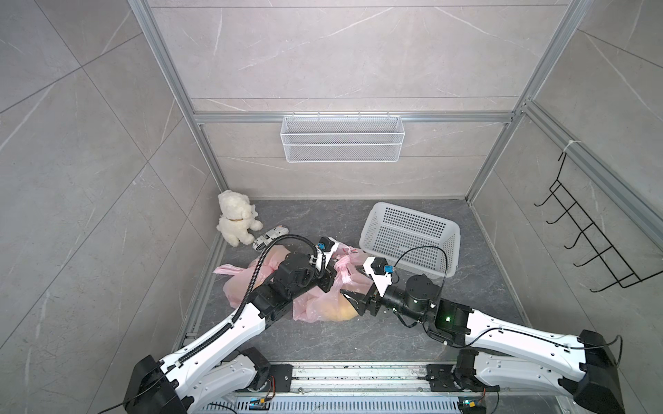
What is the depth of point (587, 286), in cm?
70.0
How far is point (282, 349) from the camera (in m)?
0.807
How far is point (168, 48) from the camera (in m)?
0.782
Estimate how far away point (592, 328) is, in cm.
67.9
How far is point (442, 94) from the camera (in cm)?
88.7
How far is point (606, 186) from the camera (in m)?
0.613
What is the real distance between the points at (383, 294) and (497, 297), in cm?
59.8
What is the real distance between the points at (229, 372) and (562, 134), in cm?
110.3
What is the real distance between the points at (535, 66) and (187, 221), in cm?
131.4
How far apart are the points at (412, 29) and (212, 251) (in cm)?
110.2
